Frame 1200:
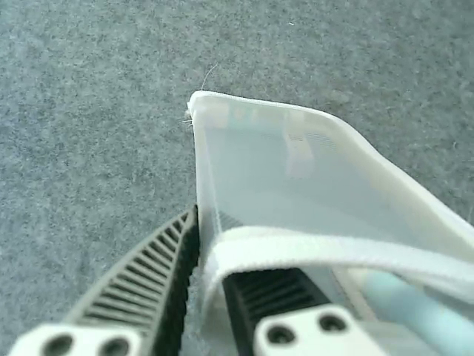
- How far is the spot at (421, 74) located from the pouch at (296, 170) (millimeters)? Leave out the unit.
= 134
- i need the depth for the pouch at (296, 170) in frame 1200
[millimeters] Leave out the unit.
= 249
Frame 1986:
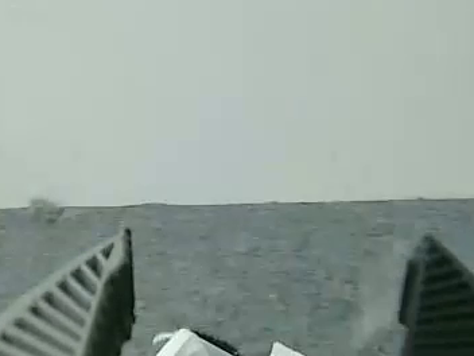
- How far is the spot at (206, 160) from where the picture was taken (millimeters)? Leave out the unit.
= 540
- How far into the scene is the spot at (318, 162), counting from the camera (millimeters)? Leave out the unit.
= 532
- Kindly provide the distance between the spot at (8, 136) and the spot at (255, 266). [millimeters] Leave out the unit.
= 264
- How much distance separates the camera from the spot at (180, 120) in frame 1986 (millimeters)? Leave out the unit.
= 523
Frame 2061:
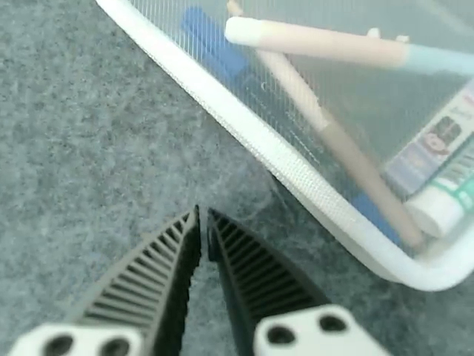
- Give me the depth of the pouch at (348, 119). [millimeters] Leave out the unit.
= 151
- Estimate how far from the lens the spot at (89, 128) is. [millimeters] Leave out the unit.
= 157
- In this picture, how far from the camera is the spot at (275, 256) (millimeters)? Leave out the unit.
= 100
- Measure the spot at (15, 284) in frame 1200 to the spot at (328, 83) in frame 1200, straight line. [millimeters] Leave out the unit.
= 272
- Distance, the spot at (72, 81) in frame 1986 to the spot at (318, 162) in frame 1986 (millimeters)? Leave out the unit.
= 225
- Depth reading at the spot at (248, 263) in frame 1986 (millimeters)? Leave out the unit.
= 452
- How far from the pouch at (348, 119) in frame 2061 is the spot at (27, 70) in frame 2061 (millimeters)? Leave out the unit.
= 155
